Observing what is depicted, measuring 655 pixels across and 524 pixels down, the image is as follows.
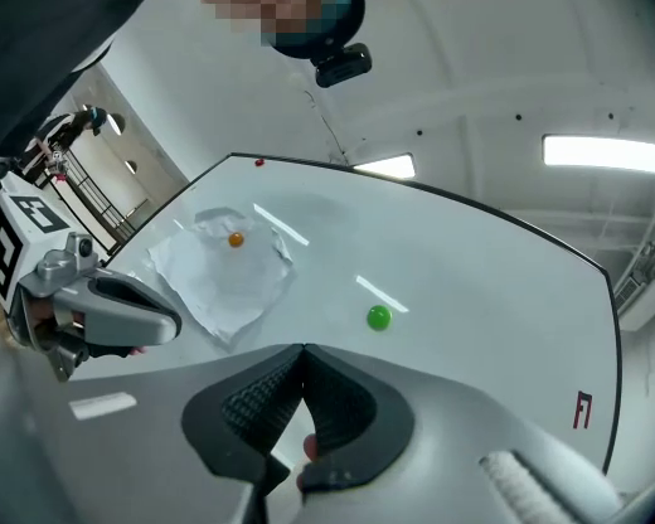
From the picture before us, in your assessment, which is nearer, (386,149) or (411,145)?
(411,145)

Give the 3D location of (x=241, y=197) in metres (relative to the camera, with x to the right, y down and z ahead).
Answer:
(-0.214, -0.162, 0.426)

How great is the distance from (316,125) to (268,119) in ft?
2.057

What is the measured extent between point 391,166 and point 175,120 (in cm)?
288.4

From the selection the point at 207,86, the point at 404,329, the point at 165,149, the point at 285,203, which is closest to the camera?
the point at 404,329

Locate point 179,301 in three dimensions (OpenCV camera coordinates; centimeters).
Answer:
(-25.5, 7.4, 27.1)

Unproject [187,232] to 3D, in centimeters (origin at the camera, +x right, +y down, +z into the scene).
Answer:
(-31.1, -6.3, 35.1)

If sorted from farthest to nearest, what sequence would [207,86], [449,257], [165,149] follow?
[165,149] > [207,86] > [449,257]

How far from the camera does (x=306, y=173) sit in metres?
0.456

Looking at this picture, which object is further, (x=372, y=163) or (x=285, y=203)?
(x=372, y=163)

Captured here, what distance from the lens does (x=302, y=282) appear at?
280mm

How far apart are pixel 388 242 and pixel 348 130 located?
2.578 m

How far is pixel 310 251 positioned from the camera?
31.3cm

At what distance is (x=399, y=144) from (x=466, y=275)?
2451 millimetres

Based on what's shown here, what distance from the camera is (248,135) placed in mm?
1989

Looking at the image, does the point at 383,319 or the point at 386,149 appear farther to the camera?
the point at 386,149

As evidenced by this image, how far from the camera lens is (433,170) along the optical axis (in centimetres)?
213.1

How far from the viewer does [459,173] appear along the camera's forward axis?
1973mm

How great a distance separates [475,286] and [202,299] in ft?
1.378

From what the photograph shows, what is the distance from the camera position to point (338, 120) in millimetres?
2156

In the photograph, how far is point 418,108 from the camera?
1648mm

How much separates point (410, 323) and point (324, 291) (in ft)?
0.403

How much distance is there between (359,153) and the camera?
2.394 meters
